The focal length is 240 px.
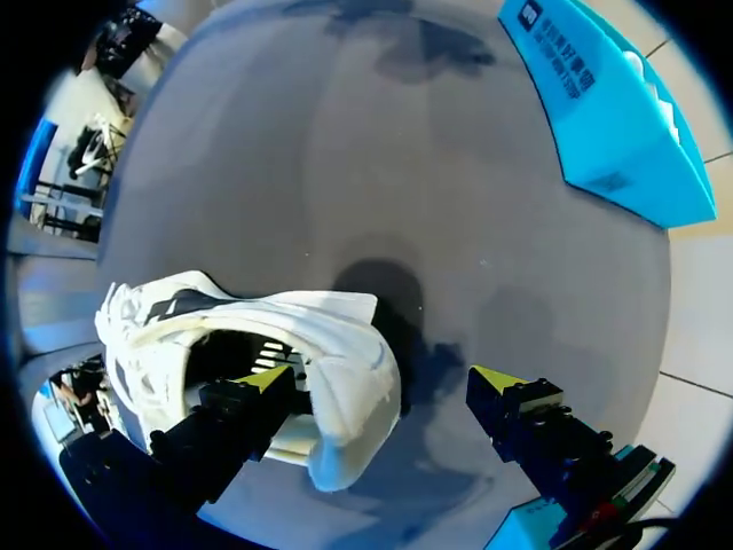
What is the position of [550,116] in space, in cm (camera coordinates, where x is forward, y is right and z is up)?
(17.1, 18.8, 18.5)

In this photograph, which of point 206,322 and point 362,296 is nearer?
point 206,322

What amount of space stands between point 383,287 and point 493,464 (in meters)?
0.217

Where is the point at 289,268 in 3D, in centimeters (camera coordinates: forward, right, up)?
(17.5, -7.1, 1.0)

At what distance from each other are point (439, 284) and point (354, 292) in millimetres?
63

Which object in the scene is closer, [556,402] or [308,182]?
[556,402]

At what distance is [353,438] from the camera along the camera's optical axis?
6.4 centimetres

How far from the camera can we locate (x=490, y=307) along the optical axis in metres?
0.176

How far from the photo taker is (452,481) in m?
0.176

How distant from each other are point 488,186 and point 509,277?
78mm

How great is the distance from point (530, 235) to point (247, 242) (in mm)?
238

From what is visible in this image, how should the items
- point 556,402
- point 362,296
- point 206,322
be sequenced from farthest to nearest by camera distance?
point 362,296 → point 206,322 → point 556,402

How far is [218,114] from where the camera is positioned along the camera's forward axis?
173 mm

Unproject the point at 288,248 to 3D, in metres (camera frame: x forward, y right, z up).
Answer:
(0.175, -0.073, 0.026)

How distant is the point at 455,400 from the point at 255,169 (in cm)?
26.1

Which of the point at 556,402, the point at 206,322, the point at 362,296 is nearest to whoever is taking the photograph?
the point at 556,402

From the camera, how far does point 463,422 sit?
17.6 centimetres

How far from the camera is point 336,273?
0.175 m

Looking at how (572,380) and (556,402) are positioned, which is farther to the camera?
(572,380)

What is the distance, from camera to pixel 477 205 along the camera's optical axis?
17.6 centimetres

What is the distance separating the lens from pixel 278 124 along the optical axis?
0.573 feet

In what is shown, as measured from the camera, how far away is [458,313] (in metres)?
0.176

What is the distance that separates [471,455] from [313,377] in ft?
0.659
